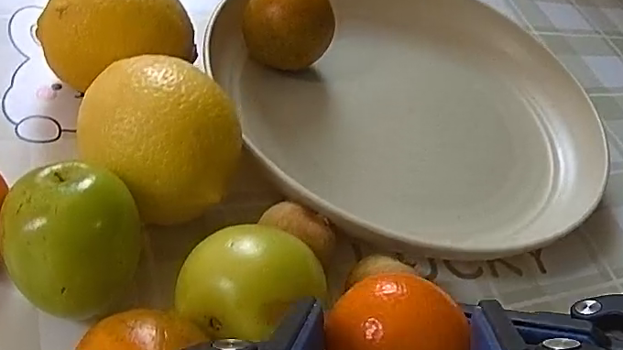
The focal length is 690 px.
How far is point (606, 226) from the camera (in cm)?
31.1
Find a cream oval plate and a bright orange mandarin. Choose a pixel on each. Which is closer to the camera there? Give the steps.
Cream oval plate: at (440, 131), depth ≈ 31.3 cm
Bright orange mandarin: at (394, 333), depth ≈ 13.5 cm
Compare the depths: 13.5 < 31.3
Answer: bright orange mandarin
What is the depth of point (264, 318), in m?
0.18
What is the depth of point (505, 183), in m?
0.30
